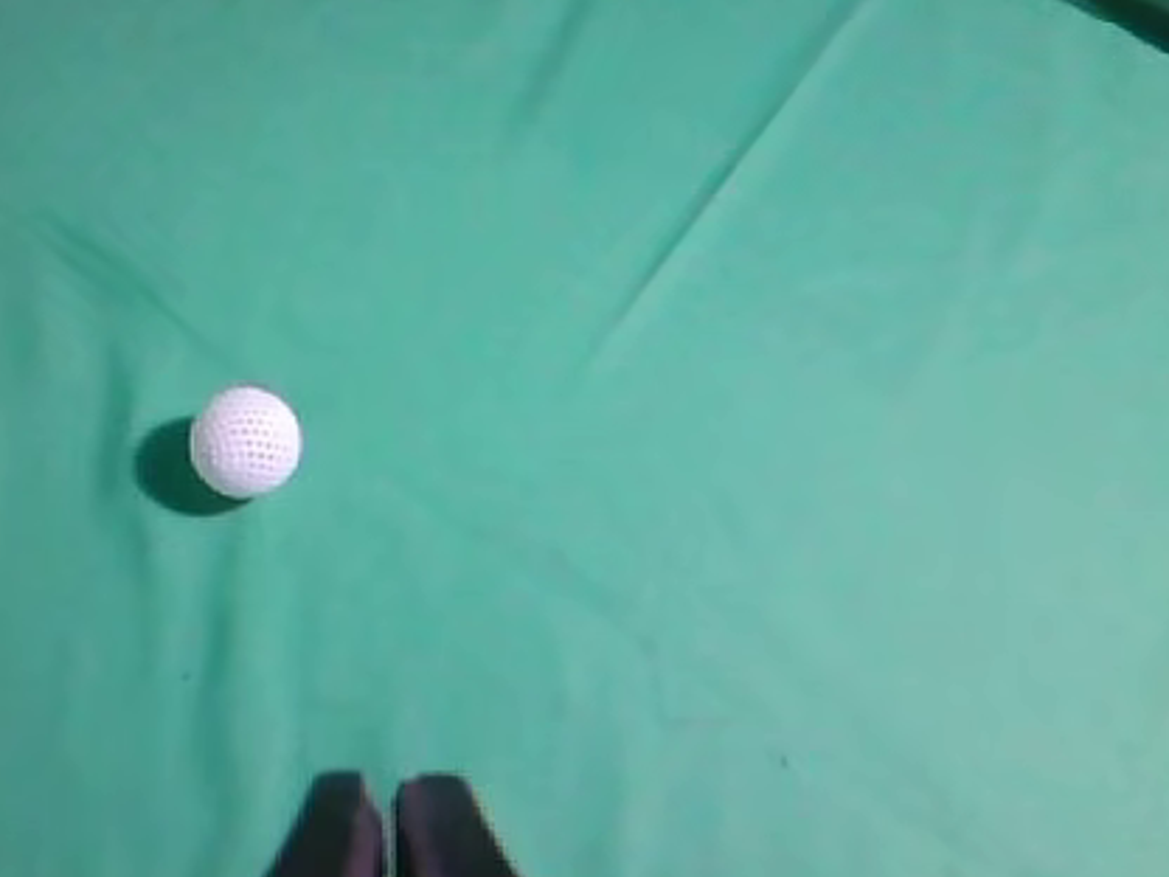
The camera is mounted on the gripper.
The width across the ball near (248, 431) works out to 4 cm.
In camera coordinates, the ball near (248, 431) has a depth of 49 cm.
